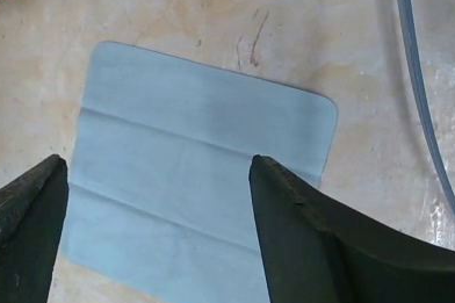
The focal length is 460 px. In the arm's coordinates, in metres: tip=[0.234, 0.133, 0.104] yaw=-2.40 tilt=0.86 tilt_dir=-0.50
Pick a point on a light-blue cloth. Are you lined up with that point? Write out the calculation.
Light-blue cloth: pixel (171, 129)
Where the gripper would land if lowered vertically: (226, 128)
Offset right in the image ≈ -0.031 m
Offset up in the image ≈ -0.003 m
Image right, in the arm's axes = (cos(yaw), sin(yaw)) = (cos(-2.40), sin(-2.40)) = (-0.737, -0.675)
Image up, in the arm's axes = (-sin(yaw), cos(yaw)) = (0.675, -0.737)
Move = offset right × image right + offset up × image up = -0.031 × (-0.737, -0.675) + (-0.003) × (0.675, -0.737) = (0.021, 0.023) m
New position = tip + move = (0.234, 0.133) + (0.021, 0.023) = (0.255, 0.156) m
Distance to move = √(0.021² + 0.023²) = 0.031 m
Lined up (within 0.02 m)? 0.031 ≥ 0.02, so no
